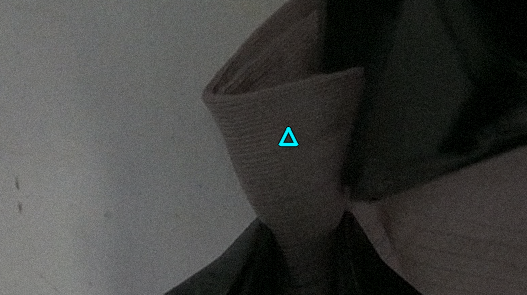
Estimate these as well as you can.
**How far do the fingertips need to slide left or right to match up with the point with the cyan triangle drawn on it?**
Left: 3 mm.

